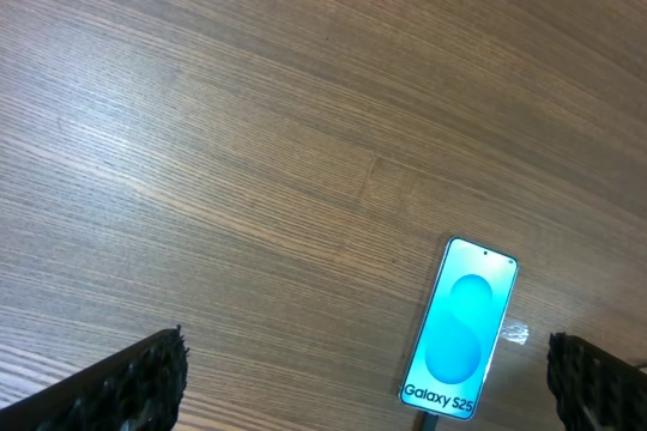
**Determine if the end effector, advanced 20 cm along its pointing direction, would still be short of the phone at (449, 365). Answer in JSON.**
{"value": false}

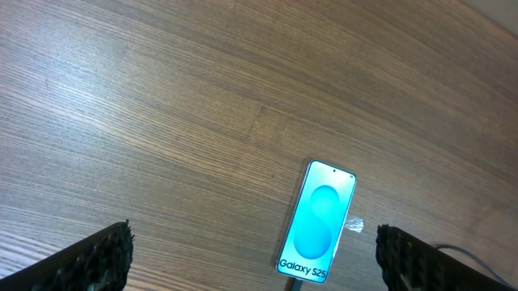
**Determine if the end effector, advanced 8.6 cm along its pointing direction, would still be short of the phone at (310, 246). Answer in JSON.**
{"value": true}

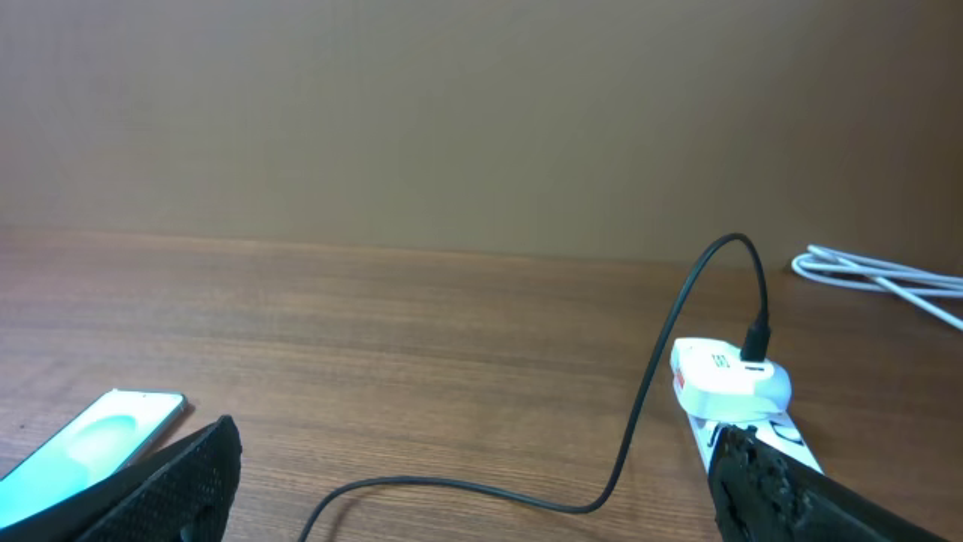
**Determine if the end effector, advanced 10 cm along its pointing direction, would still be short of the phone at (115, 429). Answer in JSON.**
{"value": true}

